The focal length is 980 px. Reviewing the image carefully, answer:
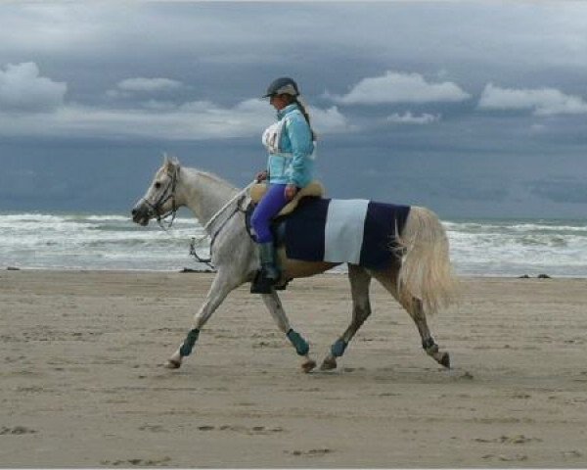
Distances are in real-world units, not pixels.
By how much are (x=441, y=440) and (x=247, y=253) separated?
117 inches

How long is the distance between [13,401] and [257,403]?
1742 millimetres

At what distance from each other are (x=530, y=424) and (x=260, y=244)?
277 centimetres

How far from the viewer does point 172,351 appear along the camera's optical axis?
32.2ft

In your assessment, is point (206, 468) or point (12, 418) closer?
point (206, 468)

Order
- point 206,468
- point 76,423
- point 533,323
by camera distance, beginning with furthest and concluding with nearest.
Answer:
point 533,323
point 76,423
point 206,468

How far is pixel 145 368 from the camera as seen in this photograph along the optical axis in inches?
337

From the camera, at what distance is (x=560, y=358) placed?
9531 millimetres

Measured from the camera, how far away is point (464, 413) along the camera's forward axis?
666 centimetres

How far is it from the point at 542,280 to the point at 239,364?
1327 centimetres

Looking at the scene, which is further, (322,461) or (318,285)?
(318,285)

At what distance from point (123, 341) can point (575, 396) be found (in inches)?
197

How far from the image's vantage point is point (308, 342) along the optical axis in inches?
423

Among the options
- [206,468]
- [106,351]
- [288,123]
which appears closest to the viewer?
[206,468]

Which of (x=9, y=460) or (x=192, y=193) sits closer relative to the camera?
(x=9, y=460)

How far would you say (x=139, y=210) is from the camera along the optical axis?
8.73m

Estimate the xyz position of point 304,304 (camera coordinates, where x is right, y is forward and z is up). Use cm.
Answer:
(17, 1512, -107)

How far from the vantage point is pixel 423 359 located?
9320 mm

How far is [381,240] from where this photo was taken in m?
8.02

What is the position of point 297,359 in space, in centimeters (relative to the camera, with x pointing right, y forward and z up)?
(4, 926, -118)

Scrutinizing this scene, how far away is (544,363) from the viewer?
920 centimetres

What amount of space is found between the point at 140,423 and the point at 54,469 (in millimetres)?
1173

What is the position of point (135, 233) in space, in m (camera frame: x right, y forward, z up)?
(-5.94, 36.72, 0.06)
